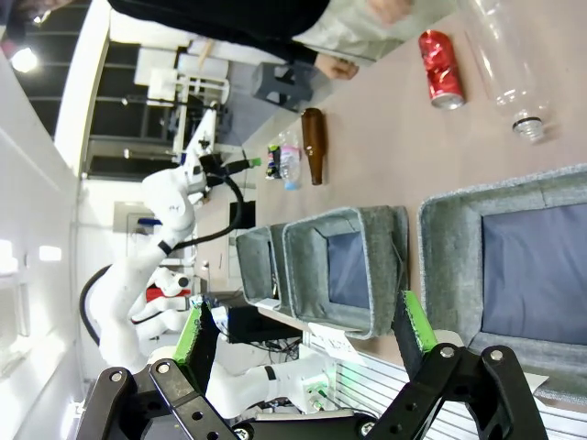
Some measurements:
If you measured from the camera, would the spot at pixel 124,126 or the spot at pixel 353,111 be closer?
the spot at pixel 353,111
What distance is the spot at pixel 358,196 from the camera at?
26.8 inches
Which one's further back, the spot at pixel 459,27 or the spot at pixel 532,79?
the spot at pixel 459,27
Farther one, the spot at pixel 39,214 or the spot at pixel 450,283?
the spot at pixel 39,214
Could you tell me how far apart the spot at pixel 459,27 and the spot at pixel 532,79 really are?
6.6 inches
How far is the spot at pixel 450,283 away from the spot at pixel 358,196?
12.1 inches
